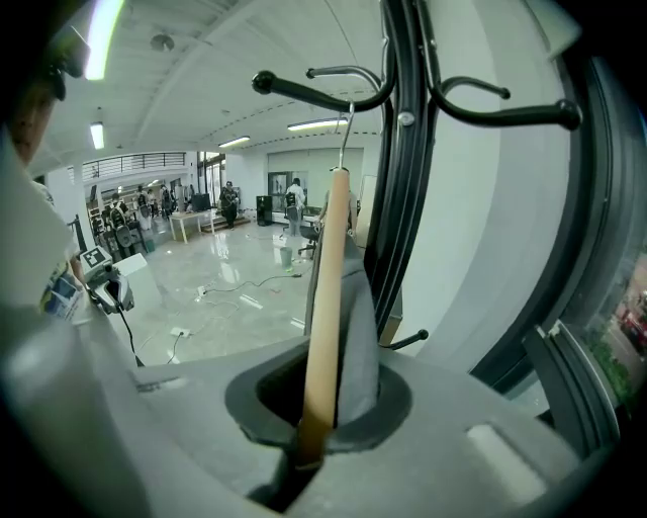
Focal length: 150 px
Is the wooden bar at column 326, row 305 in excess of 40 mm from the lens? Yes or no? yes
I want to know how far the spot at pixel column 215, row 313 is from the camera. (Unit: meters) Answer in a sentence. The spot at pixel column 215, row 313 is at a depth of 1.456 m.
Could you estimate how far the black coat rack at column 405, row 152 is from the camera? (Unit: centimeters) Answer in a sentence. The black coat rack at column 405, row 152 lies at roughly 9.9 cm from the camera.
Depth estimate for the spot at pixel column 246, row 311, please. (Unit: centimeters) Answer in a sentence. The depth of the spot at pixel column 246, row 311 is 155.9 cm.
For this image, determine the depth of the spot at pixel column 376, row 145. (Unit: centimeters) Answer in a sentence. The spot at pixel column 376, row 145 is at a depth of 332.2 cm.
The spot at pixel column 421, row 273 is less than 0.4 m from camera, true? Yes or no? no
